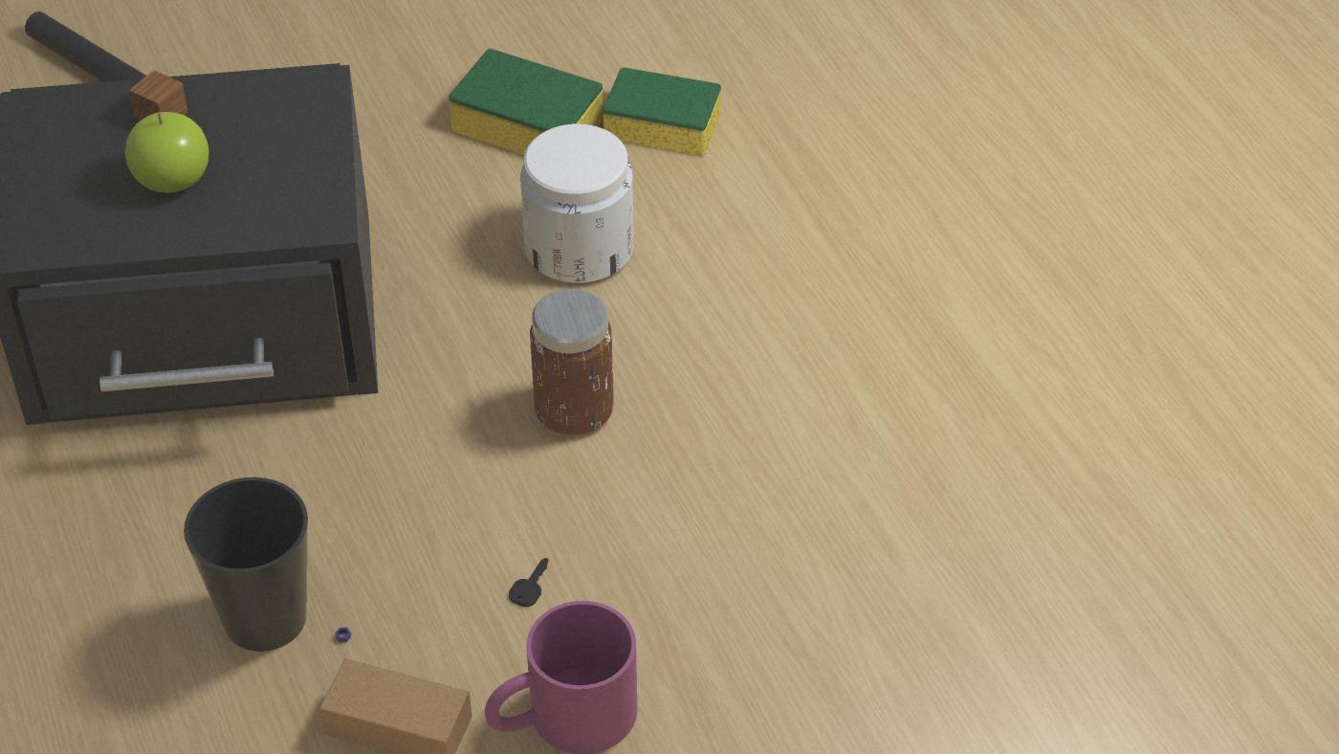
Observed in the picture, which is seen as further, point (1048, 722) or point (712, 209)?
point (712, 209)

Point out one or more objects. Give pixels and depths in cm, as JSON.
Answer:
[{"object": "sponge", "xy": [663, 111], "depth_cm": 206.4}, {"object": "box", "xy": [394, 711], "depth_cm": 164.8}]

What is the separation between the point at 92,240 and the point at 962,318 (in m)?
0.680

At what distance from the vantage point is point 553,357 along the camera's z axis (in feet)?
5.894

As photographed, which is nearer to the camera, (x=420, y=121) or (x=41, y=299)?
(x=41, y=299)

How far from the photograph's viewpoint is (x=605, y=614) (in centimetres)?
165.7

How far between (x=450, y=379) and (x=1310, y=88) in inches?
32.00

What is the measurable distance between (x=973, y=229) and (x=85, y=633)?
78.7 cm

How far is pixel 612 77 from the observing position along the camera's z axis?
7.053 feet

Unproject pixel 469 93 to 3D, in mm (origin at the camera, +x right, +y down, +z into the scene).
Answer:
(-171, -242, 2073)

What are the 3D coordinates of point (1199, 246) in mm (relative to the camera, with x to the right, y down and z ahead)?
(437, -108, 2001)

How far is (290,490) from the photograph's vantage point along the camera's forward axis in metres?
1.685

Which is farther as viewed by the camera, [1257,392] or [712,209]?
[712,209]

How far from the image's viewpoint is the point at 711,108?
206.7 centimetres

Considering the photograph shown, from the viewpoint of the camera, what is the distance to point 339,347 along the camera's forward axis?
6.014 feet

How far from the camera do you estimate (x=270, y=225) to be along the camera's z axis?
1786mm

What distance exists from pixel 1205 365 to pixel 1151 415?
0.238ft

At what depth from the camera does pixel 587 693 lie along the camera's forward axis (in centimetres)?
161.1
